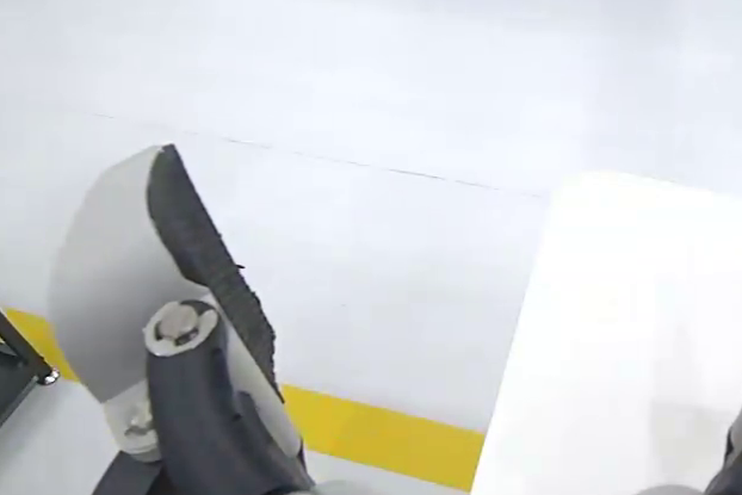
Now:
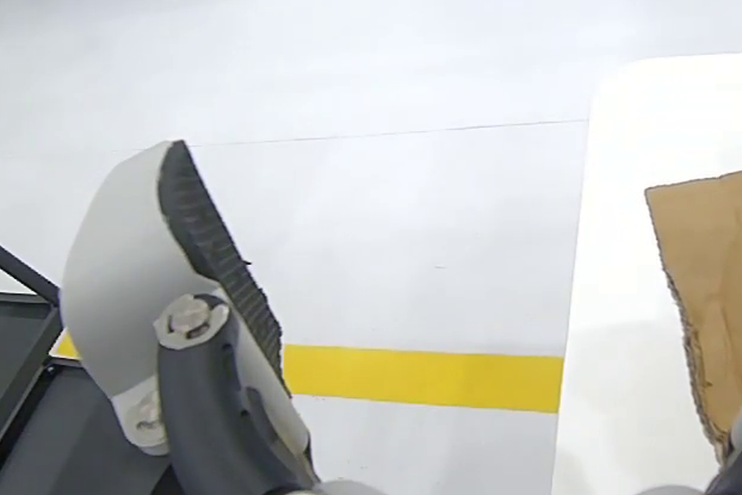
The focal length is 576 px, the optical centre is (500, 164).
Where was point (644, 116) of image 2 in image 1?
[598, 222]
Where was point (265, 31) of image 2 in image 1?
[225, 23]
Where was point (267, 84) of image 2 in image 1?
[214, 76]
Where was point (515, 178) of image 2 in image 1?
[442, 233]
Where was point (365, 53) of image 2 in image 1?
[322, 72]
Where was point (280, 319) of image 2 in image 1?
hidden
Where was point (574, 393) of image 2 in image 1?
[489, 480]
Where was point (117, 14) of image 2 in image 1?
out of view
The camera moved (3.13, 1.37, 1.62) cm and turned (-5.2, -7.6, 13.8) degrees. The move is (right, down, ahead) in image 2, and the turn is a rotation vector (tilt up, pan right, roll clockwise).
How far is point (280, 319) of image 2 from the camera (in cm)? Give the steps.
In image 1: hidden, so can't triangulate
Depth by eye ~ 118.1 cm
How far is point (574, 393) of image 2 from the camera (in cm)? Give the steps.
In image 1: (489, 480)
Lens distortion: small
With the camera's turn undone = (489, 480) rotated by (5.2, 7.6, -13.8) degrees = (631, 404)
Parallax in x = 631 - 574 = 57 px
Pixels from centre = 631 - 500 = 131 px
Depth = (focal length * move right - pixels from centre * move ahead) / parallax = (576 * 3.13 - 131 * 1.62) / 57 = (1802.88 - 212.22) / 57 = 1590.66 / 57 = 27.9 cm
